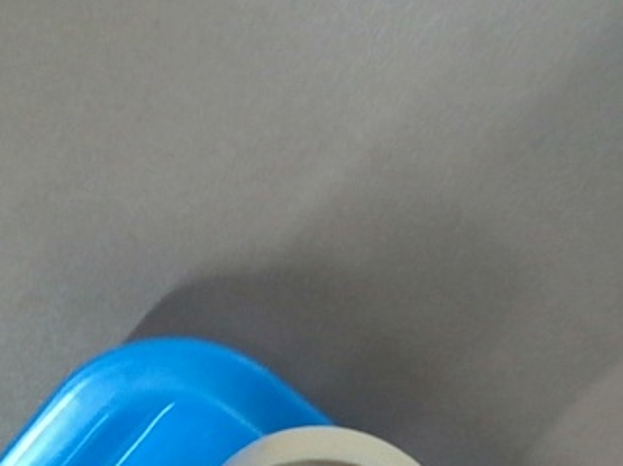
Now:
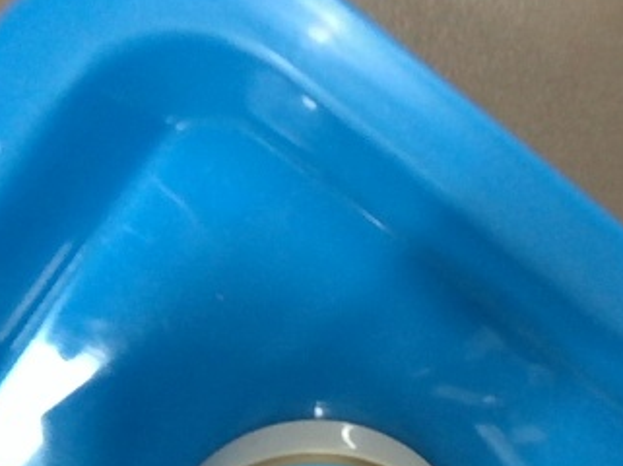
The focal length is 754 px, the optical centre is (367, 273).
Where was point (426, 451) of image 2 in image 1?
out of view
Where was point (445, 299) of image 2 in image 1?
out of view
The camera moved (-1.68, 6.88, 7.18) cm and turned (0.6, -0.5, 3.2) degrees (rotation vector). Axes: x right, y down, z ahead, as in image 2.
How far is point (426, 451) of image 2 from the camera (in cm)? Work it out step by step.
Match in image 1: out of view, so can't triangulate
Depth by eye ≈ 14.7 cm
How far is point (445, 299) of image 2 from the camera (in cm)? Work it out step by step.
Match in image 1: out of view, so can't triangulate
Depth by eye ≈ 14.2 cm
